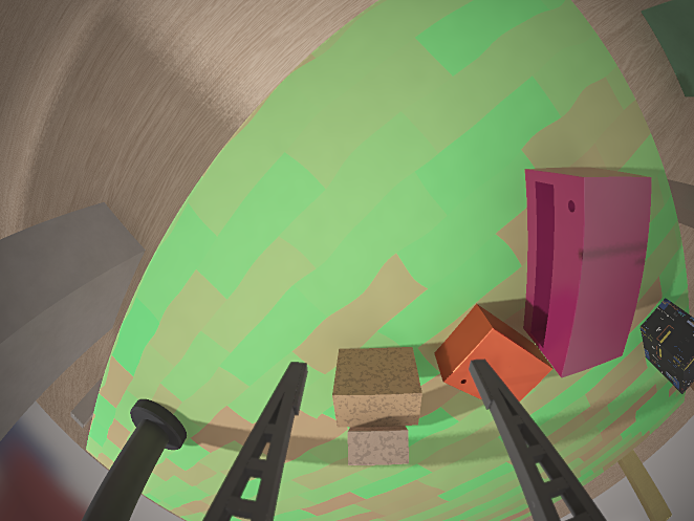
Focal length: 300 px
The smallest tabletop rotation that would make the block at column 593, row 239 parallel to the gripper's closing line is 79 deg.
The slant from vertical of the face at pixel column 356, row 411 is 90 deg.
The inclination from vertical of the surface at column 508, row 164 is 90 deg.
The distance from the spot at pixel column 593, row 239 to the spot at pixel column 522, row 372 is 130 mm.
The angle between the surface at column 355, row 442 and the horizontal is 42 deg.
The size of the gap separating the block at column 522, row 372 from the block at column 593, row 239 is 6 mm.
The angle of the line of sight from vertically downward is 19 deg.
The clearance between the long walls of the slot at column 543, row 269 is 25 mm.
